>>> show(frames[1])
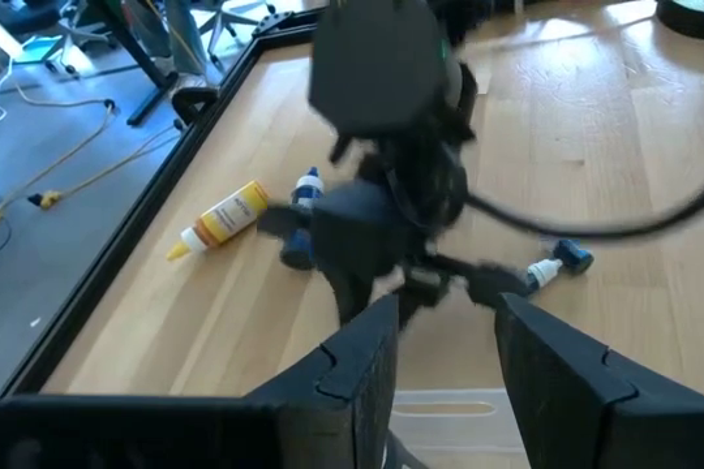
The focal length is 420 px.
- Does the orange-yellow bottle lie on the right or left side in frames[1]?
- Left
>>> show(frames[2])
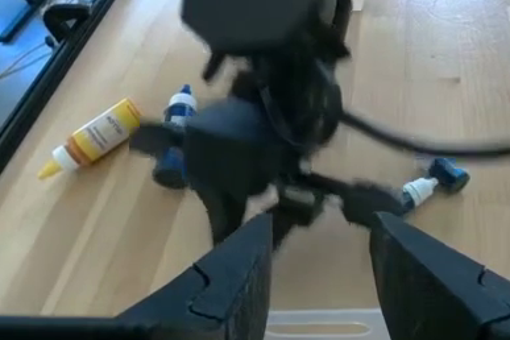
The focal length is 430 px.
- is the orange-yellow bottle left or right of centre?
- Left
